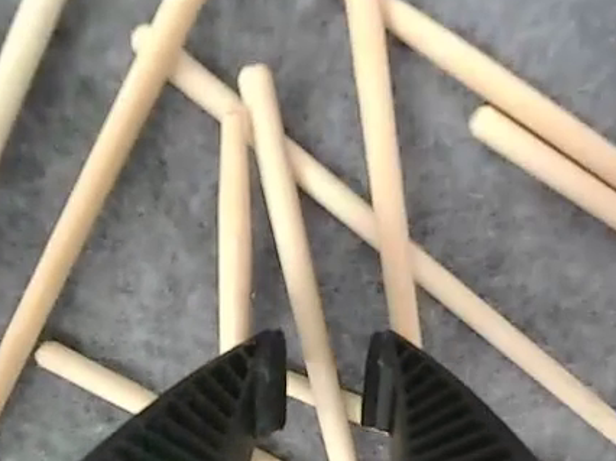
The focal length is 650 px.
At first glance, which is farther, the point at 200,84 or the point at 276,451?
the point at 276,451

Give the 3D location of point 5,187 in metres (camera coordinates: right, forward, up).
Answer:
(-0.055, 0.123, 0.008)

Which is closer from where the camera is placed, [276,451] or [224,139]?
[224,139]

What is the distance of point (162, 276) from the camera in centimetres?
12.9

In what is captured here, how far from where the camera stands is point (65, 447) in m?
0.144

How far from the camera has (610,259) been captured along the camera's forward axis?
124 millimetres

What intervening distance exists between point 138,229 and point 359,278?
4.3 cm

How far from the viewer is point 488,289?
127 millimetres

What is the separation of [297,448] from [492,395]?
1.73 inches

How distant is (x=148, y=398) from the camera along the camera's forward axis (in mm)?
135

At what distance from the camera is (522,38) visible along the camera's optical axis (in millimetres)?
111

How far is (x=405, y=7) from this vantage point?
0.106 m

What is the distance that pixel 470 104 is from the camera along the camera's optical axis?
11.5 centimetres

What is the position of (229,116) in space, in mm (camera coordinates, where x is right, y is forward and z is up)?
(-14, 114, 20)

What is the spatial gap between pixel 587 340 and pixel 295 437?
0.213 feet

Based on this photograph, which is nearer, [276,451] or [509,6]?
[509,6]

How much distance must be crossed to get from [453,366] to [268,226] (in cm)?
4.9

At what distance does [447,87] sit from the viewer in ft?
0.373

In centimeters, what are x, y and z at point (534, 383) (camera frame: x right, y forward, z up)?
(4.8, 13.5, -3.2)

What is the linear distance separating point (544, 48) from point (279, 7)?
4.6 cm

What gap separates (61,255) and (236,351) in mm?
37
